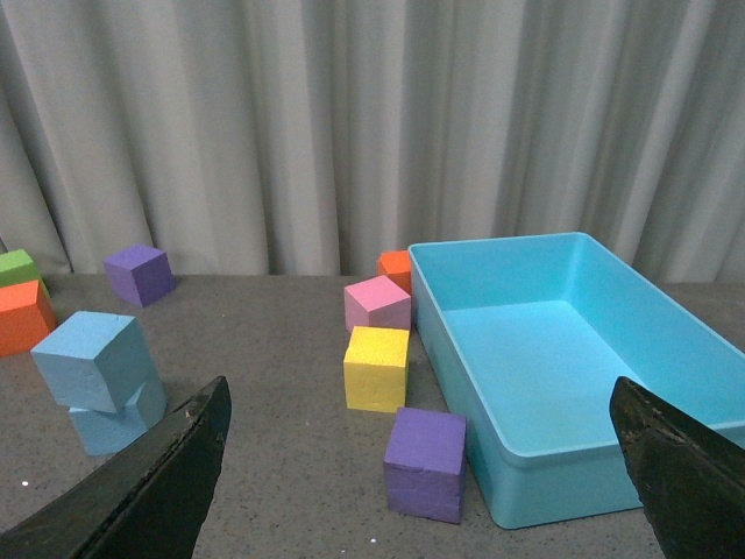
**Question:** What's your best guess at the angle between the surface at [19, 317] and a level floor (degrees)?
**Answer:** 90

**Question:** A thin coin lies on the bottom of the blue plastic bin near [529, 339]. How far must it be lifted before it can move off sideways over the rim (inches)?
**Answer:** 3.9

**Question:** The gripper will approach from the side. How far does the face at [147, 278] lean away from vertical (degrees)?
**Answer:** 1

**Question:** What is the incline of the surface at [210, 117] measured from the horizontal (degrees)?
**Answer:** 90

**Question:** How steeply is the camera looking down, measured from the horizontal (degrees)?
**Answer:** 30

